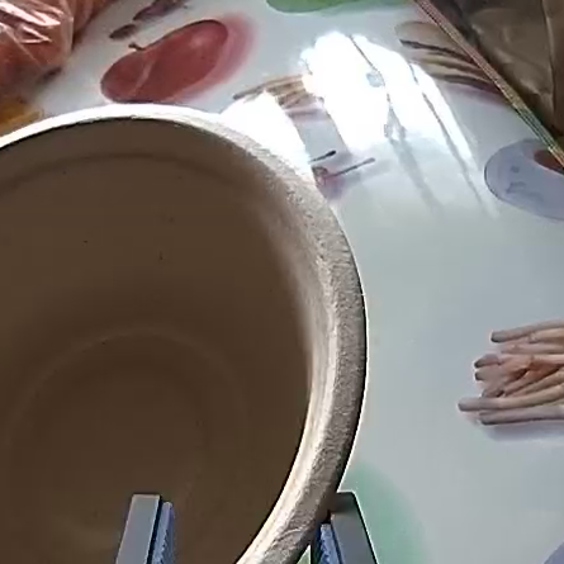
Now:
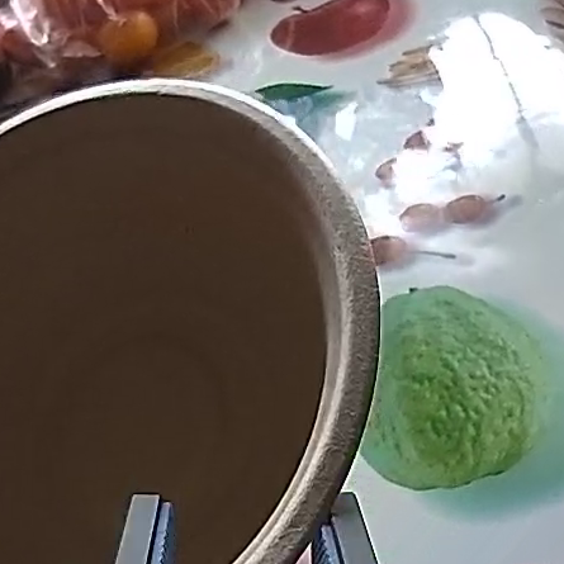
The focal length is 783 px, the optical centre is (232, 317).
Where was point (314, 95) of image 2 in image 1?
hidden
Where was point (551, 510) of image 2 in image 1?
out of view
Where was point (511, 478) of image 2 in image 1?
out of view
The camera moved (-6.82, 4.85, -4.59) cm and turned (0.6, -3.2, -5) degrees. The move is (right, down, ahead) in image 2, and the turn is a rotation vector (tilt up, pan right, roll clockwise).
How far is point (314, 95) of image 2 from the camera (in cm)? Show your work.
Same point in image 1: hidden, so can't triangulate
Estimated depth ≈ 43.2 cm
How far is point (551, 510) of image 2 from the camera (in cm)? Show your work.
Same point in image 1: out of view, so can't triangulate
Estimated depth ≈ 22.2 cm
